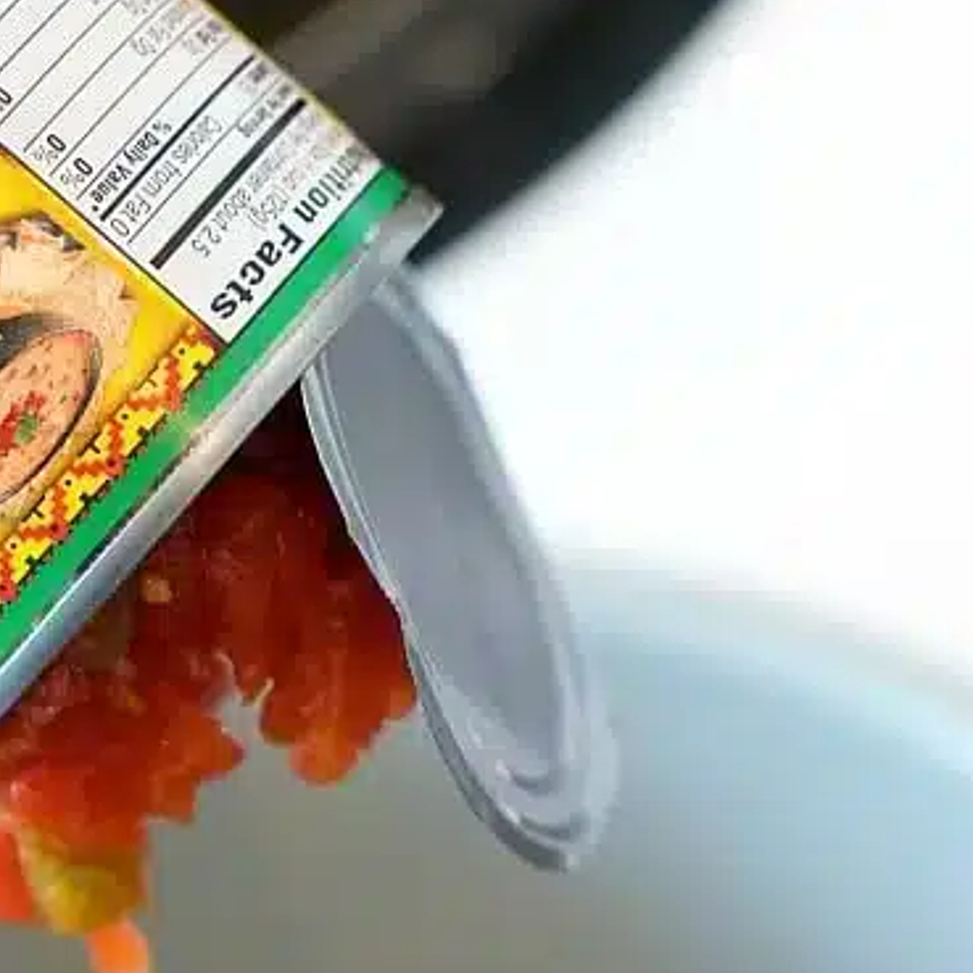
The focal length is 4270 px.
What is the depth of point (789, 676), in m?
0.52
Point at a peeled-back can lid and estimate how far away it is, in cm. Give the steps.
Position in the image: (460, 576)
Edges: (362, 309), (570, 863)
Size in the image = √((570 − 362)² + (863 − 309)²) = 592 px
Actual size ≈ 5.5 cm
Distance from the camera = focal length × actual size ÷ size in the image = 4270 × 5.5 ÷ 592 = 39.7 cm
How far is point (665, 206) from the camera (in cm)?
65.1
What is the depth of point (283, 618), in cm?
40.2
